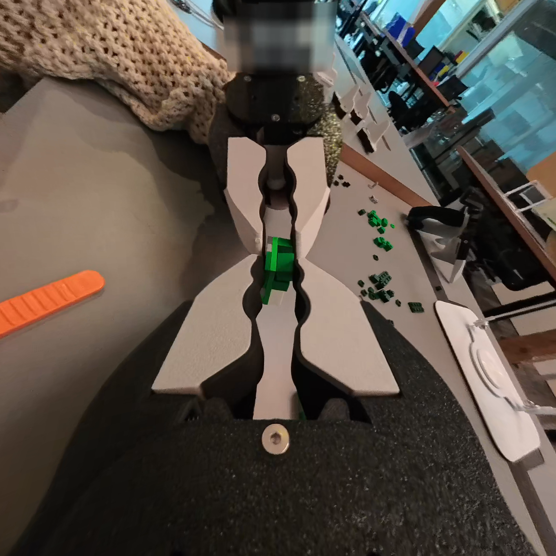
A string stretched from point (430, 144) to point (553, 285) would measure four hundred eighteen centimetres.
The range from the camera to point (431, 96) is two hundred sixty-three centimetres.
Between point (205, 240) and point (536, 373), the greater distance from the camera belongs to point (536, 373).
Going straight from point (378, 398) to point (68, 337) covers sixteen centimetres.
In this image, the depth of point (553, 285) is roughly one hundred thirty-four centimetres.
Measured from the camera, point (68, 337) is thirteen centimetres away.
